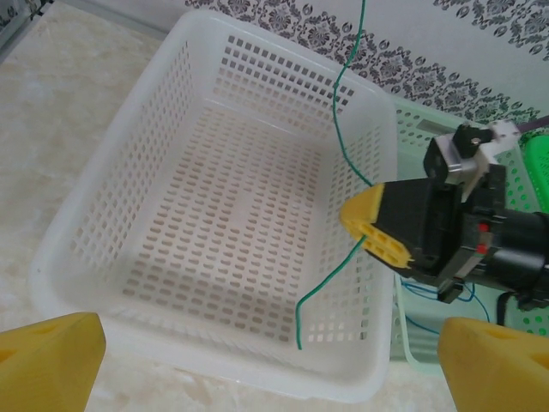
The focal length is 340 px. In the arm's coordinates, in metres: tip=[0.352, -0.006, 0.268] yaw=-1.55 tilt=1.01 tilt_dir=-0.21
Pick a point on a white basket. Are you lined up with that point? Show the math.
White basket: at (193, 232)
Going straight down, the gripper lands at: (188, 368)
Gap right in the picture ≈ 0.002 m
Gap up in the picture ≈ 0.138 m
Picture right, in the arm's axes = (cos(yaw), sin(yaw)) = (cos(-1.55), sin(-1.55)) = (0.021, -1.000)
Picture up, in the arm's axes = (-sin(yaw), cos(yaw)) = (1.000, 0.021)
Move = gap right · picture right + gap up · picture up = 0.002 · (0.021, -1.000) + 0.138 · (1.000, 0.021) = (0.138, 0.001) m
Target = tip + move = (0.352, -0.006) + (0.138, 0.001) = (0.490, -0.005) m
Length of the move = √(0.138² + 0.001²) = 0.138 m
Lined up (within 0.02 m)? 0.138 ≥ 0.02, so no
